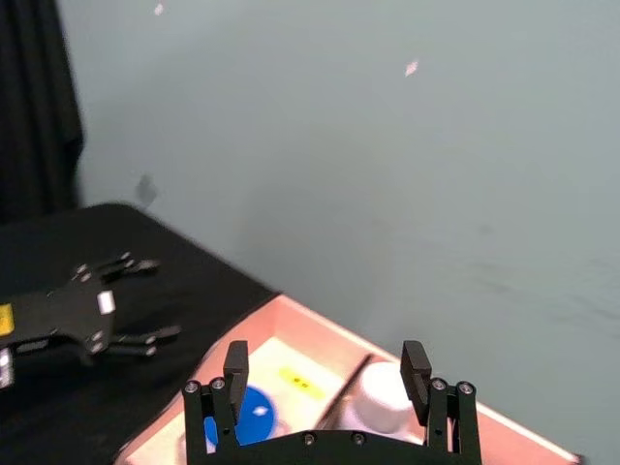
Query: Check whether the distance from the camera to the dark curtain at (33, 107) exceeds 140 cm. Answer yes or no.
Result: No.
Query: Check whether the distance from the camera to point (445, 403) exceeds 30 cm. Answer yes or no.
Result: No.
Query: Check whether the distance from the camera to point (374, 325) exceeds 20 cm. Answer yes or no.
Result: Yes.
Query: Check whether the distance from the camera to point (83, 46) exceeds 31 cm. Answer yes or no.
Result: Yes.
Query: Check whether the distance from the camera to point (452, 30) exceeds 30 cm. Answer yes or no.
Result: Yes.
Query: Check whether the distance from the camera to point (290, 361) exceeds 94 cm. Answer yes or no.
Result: No.
